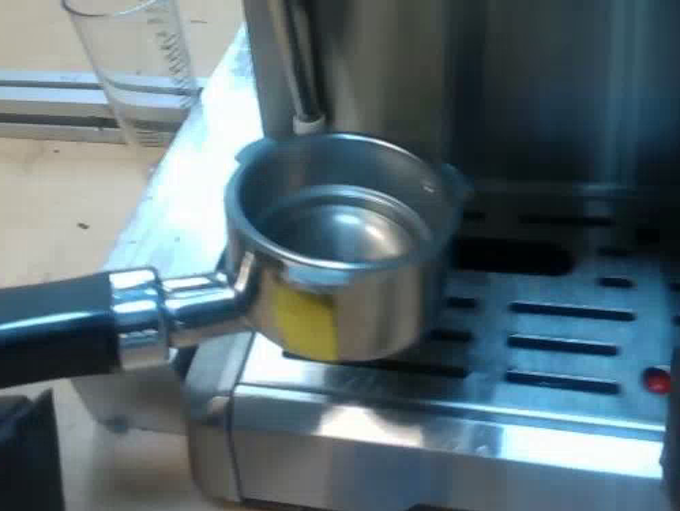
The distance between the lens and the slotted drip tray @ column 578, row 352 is 28.3 cm.
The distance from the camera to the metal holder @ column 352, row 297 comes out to 19.7 cm.
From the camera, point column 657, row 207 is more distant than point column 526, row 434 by 5.9 cm.
